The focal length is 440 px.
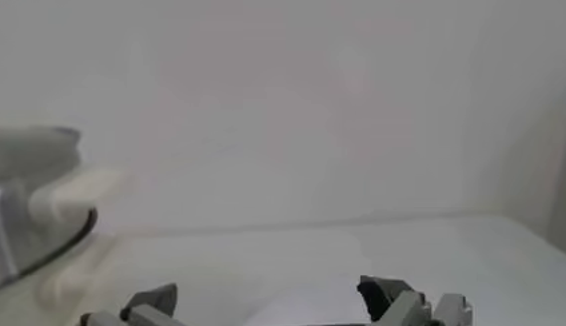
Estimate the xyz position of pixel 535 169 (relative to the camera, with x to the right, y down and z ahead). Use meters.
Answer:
(0.408, 0.011, 0.745)

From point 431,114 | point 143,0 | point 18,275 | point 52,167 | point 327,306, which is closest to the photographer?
point 18,275

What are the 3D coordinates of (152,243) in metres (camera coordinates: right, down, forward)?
(-0.205, 0.127, 0.672)

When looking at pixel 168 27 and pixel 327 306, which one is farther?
pixel 168 27

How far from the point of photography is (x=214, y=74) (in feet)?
2.176

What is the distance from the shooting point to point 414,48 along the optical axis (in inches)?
26.77

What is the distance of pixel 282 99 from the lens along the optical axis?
2.229ft

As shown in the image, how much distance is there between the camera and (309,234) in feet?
2.256

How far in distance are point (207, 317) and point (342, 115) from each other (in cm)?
37.0

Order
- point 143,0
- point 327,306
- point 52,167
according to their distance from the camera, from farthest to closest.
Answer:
point 143,0 > point 327,306 > point 52,167

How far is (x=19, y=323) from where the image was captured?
0.891 feet

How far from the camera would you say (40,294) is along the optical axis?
0.281 m

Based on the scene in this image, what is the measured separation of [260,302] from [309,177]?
260 mm

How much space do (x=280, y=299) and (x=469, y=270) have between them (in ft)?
0.797

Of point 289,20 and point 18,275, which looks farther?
point 289,20

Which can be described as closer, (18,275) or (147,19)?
(18,275)

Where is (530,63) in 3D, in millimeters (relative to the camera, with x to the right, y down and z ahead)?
(373, -149, 703)

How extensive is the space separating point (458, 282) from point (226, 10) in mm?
477

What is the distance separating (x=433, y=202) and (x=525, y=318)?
29.7 cm

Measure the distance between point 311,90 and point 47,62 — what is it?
402 millimetres

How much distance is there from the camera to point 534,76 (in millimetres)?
709

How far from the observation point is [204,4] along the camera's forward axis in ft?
2.092

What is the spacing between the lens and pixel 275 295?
1.700 ft
